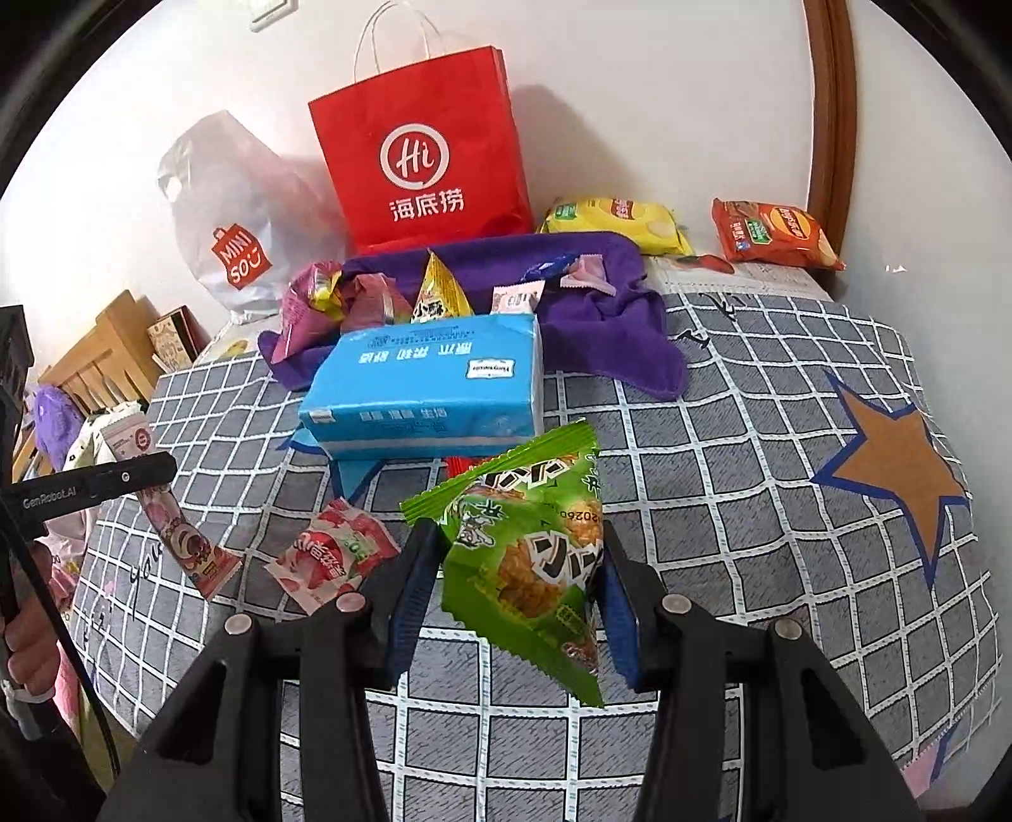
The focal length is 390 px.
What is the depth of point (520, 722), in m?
0.145
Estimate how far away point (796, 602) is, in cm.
14.7
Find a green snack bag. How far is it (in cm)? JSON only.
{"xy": [522, 520], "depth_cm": 10.1}
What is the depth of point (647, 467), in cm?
22.9
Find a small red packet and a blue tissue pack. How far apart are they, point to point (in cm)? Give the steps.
Small red packet: at (342, 546), depth: about 19.8 cm
Blue tissue pack: at (444, 386), depth: about 21.8 cm
Gap across the image: about 10.7 cm
Depth gap = 21.8 - 19.8 = 2.0 cm
Total distance = sqrt(gap across the image^2 + depth gap^2) = sqrt(10.7^2 + 2.0^2) = 10.9 cm
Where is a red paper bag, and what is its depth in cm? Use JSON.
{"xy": [419, 143], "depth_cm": 34.1}
